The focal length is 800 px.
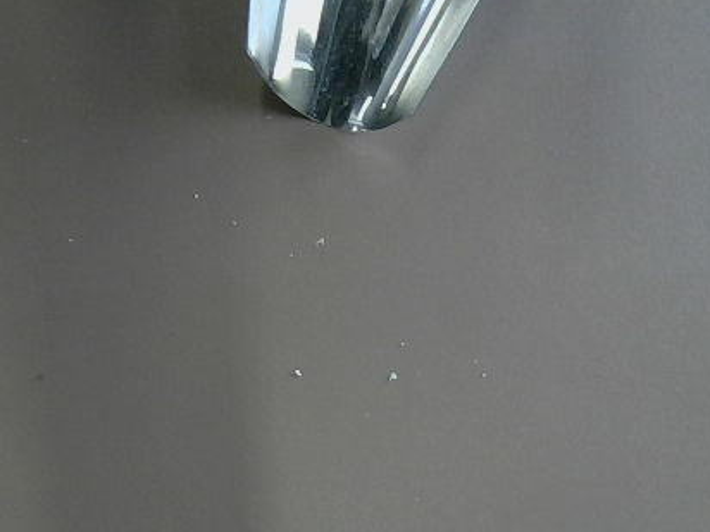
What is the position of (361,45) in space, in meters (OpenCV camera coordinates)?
(0.003, -0.085, 0.312)

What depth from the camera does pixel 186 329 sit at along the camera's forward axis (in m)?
0.335

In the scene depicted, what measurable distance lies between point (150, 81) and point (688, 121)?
0.220m

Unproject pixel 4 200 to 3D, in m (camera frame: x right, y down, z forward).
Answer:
(-0.143, -0.026, 0.336)

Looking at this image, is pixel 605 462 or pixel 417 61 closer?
pixel 417 61

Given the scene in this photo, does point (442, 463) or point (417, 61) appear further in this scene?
point (442, 463)

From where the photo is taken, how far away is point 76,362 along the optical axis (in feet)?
1.105

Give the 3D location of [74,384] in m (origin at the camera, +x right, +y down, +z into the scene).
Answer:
(-0.116, 0.050, 0.337)

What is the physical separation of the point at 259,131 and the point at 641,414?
19.8cm

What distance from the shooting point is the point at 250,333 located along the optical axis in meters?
0.334

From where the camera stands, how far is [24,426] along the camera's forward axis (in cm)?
33.9

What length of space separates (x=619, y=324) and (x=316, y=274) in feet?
0.421

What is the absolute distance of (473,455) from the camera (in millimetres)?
331

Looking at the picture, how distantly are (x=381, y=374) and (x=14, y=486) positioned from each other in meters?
0.161

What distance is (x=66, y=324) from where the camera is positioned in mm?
337

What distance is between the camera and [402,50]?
1.015ft

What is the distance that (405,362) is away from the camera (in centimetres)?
33.1

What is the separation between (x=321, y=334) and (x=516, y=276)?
0.278 ft

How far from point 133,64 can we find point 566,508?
10.12 inches

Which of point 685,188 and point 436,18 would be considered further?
point 685,188

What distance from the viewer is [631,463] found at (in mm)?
329
